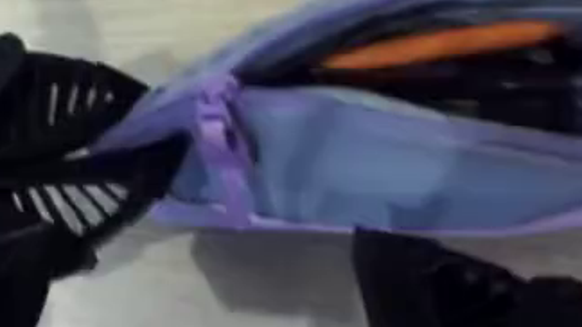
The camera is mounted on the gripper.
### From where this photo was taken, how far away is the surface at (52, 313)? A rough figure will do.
About 35 centimeters from the camera.

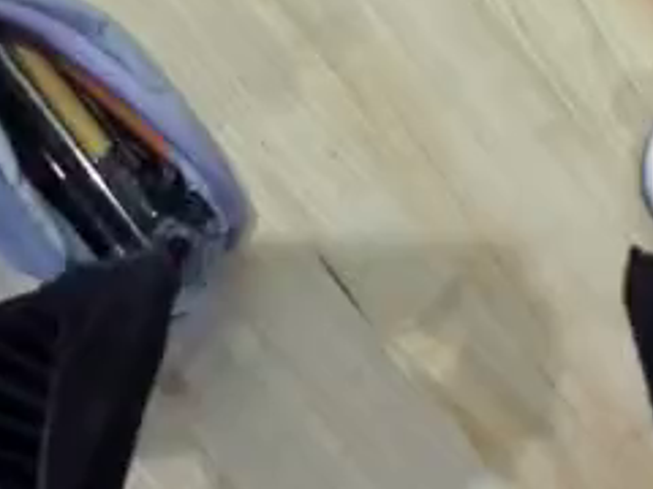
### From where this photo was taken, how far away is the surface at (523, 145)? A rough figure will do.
About 47 centimeters from the camera.

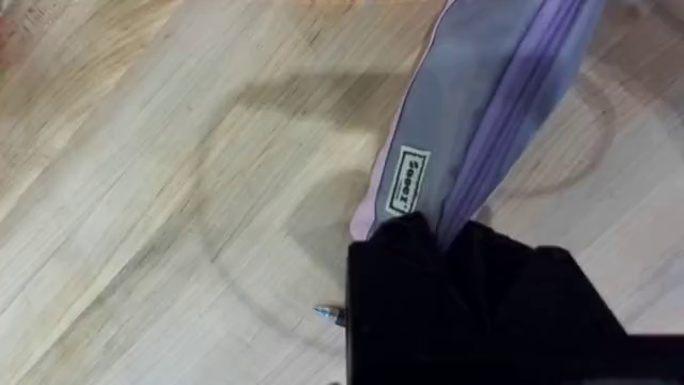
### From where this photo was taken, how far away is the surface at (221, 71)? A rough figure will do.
About 27 centimeters from the camera.

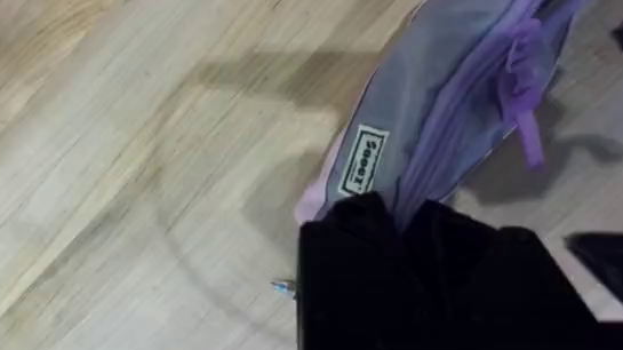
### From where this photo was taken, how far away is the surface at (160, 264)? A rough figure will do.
About 30 centimeters from the camera.

